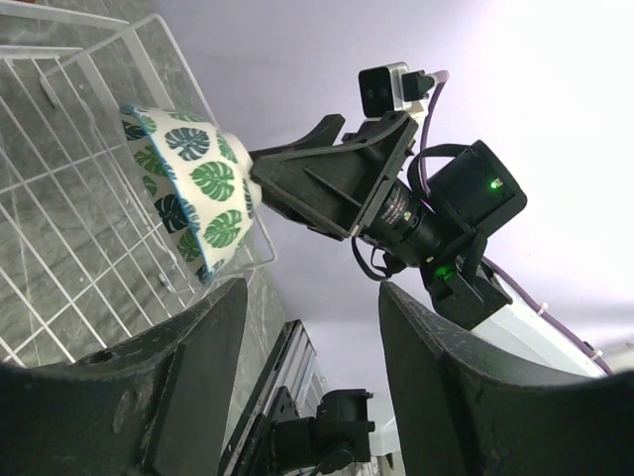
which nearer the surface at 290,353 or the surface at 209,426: surface at 209,426
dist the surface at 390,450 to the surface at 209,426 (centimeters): 44
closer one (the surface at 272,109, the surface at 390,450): surface at 390,450
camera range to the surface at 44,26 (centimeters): 39
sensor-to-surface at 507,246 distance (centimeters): 71
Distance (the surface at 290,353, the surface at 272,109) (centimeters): 44
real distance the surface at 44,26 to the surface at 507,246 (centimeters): 74
